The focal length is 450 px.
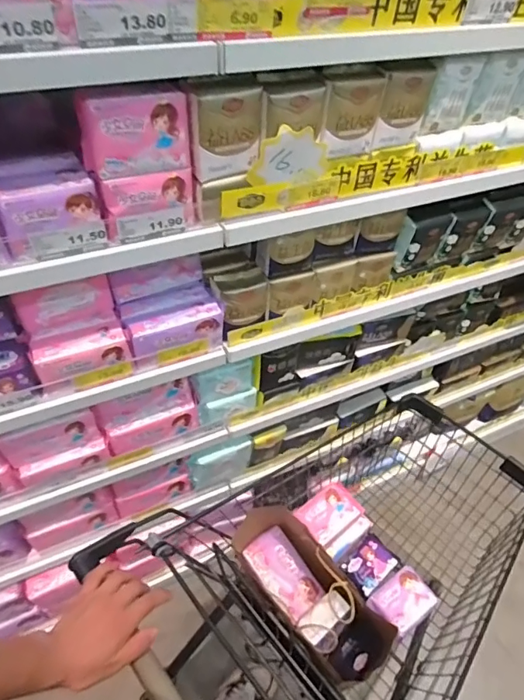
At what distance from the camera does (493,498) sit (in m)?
1.038

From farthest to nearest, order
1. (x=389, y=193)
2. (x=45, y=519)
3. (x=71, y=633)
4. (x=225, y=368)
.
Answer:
1. (x=45, y=519)
2. (x=225, y=368)
3. (x=389, y=193)
4. (x=71, y=633)

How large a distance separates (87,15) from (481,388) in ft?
5.030

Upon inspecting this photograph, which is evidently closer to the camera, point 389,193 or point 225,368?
point 389,193

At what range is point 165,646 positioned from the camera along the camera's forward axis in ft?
4.293

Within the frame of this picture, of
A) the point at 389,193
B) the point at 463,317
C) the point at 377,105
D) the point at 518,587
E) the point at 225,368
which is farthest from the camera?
the point at 518,587

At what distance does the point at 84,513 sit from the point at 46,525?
10.1 cm

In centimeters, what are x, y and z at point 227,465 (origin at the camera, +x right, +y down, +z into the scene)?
(-8.7, 29.2, 114.2)

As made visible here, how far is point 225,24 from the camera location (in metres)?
0.489

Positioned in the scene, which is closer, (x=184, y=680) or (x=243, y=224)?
(x=243, y=224)

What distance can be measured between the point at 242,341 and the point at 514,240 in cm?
66.8

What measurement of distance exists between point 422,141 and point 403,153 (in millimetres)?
39

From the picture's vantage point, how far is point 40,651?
1.435 ft

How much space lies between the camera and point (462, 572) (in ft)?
3.428

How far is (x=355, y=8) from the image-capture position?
0.533 meters

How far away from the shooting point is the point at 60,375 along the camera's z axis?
2.366ft

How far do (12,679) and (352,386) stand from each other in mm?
907

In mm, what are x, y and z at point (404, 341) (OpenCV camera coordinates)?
(355, -20, 1125)

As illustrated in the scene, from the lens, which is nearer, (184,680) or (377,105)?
(377,105)

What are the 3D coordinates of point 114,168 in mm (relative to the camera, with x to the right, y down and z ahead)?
(-179, -219, 545)

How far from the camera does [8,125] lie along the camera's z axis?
1.942 feet

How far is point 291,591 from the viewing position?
860 millimetres

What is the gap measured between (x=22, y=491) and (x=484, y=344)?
4.185 feet
